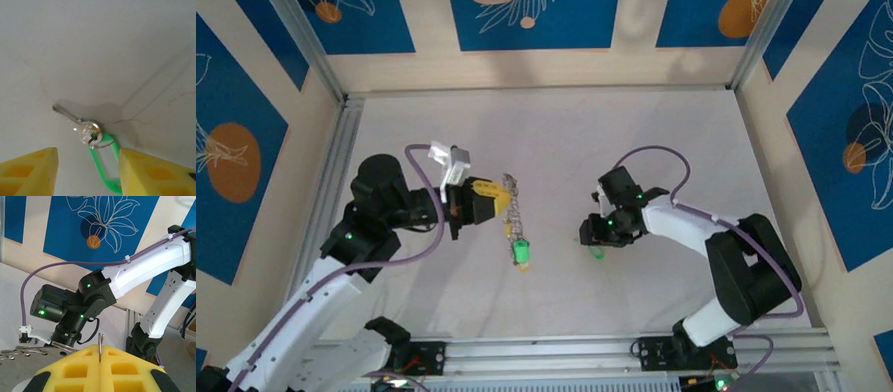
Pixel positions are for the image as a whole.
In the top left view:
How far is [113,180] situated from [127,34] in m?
0.099

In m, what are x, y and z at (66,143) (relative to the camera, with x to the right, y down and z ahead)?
(-0.024, 0.035, 0.123)

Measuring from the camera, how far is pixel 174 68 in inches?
3.40

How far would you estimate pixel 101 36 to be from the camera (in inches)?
3.67

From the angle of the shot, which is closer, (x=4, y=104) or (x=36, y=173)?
(x=36, y=173)

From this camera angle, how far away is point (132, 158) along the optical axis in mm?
78

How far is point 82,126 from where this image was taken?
0.114 metres

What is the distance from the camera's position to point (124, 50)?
92 mm

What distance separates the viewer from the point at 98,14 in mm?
91

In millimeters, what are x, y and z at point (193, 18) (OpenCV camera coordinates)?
(45, -37, 79)

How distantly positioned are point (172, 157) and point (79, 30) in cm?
9.5

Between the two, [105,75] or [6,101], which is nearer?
[105,75]

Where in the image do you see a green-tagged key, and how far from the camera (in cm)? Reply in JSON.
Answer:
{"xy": [80, 127], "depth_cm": 11.4}

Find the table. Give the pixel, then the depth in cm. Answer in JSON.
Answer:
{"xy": [79, 49], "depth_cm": 10.0}

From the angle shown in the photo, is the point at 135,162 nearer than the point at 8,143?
Yes

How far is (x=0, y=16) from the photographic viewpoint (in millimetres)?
111

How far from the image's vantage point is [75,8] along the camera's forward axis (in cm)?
9.4

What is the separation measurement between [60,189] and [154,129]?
0.100 m

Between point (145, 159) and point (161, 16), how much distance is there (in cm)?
7.1
